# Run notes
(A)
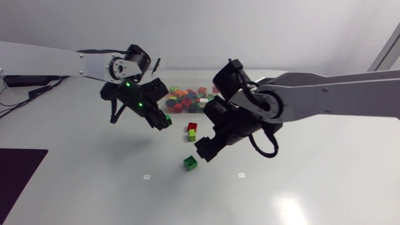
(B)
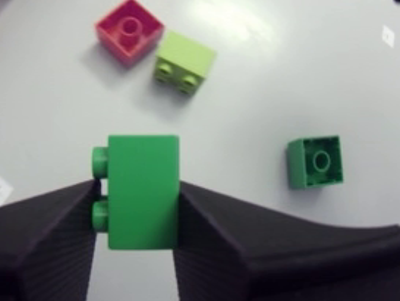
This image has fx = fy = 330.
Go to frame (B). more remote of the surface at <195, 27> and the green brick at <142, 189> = The surface at <195, 27>
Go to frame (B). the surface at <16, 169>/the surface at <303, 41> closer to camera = The surface at <16, 169>
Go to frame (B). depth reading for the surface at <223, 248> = 59 mm
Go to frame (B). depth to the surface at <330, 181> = 210 mm
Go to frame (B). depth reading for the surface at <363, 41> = 256 mm
